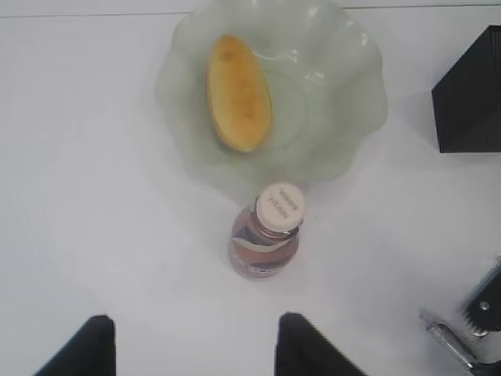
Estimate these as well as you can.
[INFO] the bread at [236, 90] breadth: 6 centimeters
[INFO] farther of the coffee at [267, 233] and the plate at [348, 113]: the plate
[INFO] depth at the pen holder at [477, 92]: 44 centimeters
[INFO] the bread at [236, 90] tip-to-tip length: 12 centimeters
